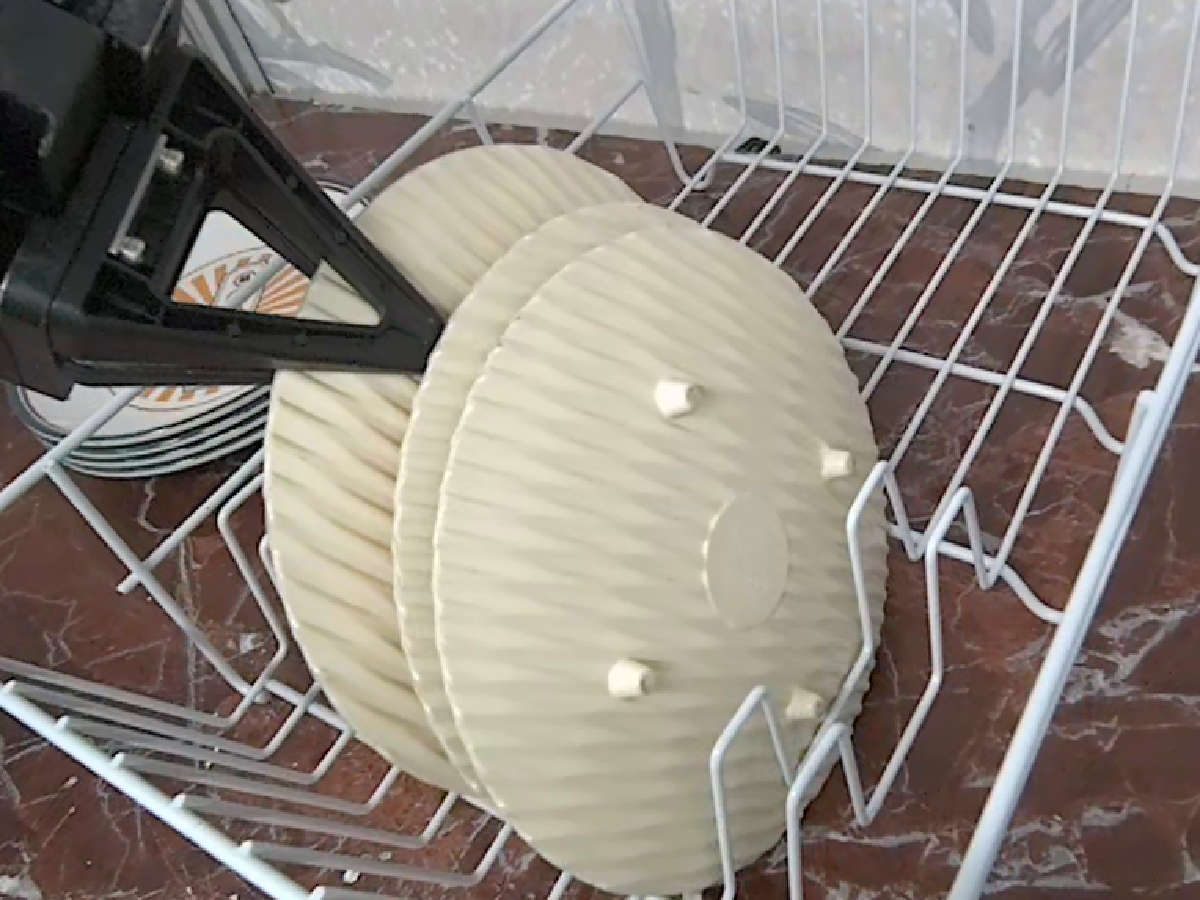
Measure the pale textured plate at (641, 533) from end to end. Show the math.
Physical size ≈ 16.8 cm
Edge pixels: (496, 801), (801, 294)
Size in the image = √((801 - 496)² + (801 - 294)²) = 592 px
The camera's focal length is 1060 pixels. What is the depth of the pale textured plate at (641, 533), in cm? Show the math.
Distance = focal length × physical size / size in the image = 1060 × 16.8 / 592 = 30.1 cm
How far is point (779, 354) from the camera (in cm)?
32.4
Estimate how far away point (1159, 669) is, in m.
0.357
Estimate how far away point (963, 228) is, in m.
0.532
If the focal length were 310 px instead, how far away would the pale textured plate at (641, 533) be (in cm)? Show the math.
Distance = focal length × physical size / size in the image = 310 × 16.8 / 592 = 8.8 cm
